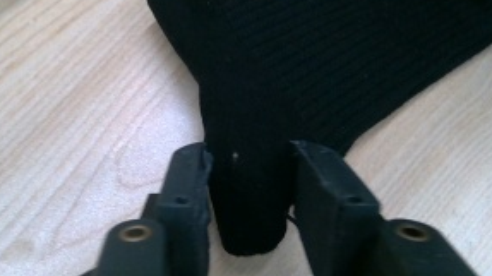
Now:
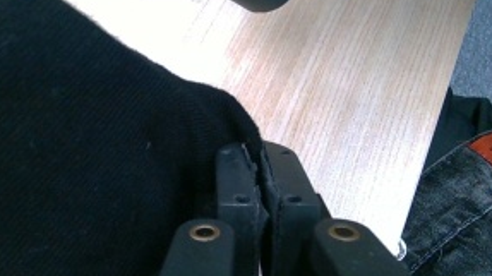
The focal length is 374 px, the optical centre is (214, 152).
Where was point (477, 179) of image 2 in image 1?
out of view
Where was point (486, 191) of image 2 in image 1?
out of view
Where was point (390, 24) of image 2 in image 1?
out of view
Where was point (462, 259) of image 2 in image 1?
out of view
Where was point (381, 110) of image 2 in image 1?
out of view
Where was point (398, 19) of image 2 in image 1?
out of view
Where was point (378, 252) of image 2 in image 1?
on the gripper
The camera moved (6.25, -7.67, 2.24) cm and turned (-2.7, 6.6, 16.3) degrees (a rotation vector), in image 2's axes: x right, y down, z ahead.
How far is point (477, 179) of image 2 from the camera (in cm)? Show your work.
In image 1: out of view, so can't triangulate
Depth: about 21.7 cm
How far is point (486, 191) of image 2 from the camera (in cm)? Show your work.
In image 1: out of view, so can't triangulate
Depth: about 21.5 cm
